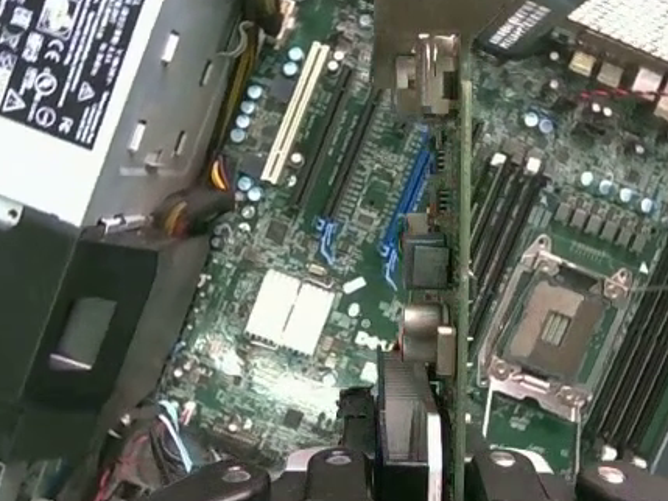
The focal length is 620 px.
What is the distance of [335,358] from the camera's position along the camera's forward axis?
1.257ft

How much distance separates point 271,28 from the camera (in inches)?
12.24

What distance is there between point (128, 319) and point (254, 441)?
159 mm

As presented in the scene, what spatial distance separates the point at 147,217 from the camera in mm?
307

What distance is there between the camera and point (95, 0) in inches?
8.82

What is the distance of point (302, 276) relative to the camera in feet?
1.240

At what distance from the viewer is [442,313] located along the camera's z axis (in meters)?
0.130

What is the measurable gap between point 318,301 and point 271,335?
0.035 meters

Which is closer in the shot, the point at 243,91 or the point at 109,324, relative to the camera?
the point at 109,324

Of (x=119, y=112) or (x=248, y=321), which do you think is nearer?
(x=119, y=112)

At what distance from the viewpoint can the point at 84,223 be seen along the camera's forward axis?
236mm

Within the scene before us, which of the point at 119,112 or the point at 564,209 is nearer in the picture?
the point at 119,112

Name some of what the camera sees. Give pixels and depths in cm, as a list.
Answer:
- CPU socket [553,318]: 37.6 cm
- gpu [461,305]: 11.7 cm

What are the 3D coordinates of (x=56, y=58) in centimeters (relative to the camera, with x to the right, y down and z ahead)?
(-10.1, -7.0, 22.7)

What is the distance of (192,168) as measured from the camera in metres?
0.354

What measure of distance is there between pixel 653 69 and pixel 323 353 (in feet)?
0.837

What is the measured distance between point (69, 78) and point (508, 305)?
271mm

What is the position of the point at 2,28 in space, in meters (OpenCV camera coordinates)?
(-0.120, -0.081, 0.227)
